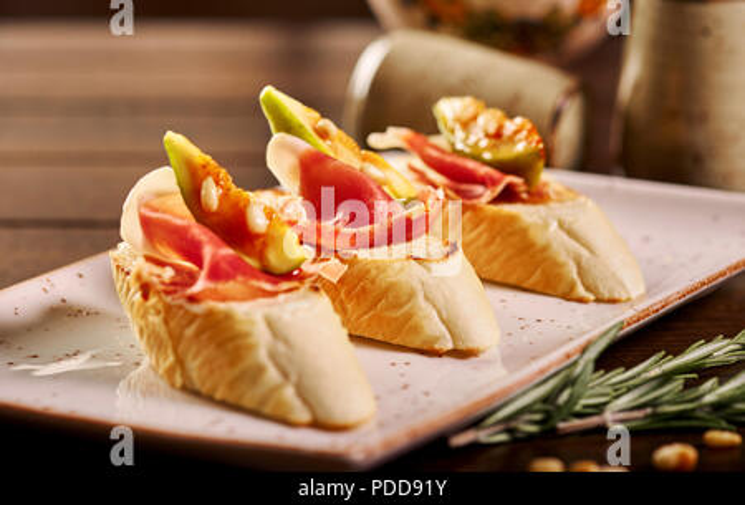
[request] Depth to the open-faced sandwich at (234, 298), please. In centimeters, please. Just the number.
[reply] 43.4
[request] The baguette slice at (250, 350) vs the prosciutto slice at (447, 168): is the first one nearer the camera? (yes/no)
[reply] yes
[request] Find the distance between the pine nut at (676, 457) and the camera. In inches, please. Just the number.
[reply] 15.7
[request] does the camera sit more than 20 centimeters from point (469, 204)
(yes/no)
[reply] yes
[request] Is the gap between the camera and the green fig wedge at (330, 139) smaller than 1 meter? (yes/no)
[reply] yes
